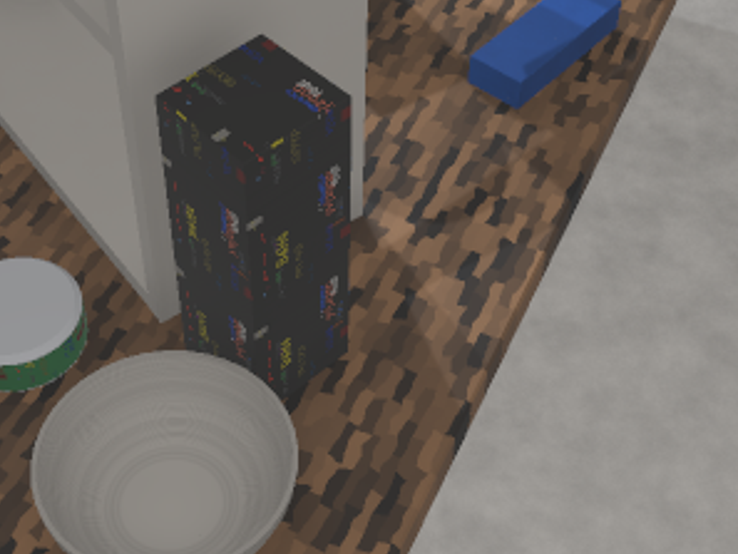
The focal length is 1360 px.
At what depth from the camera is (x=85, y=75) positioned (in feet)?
3.260

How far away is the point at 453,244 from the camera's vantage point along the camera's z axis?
911mm

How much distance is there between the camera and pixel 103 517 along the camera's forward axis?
2.504 ft

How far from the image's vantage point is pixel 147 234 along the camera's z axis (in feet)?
2.625

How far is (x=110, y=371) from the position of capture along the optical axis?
775mm
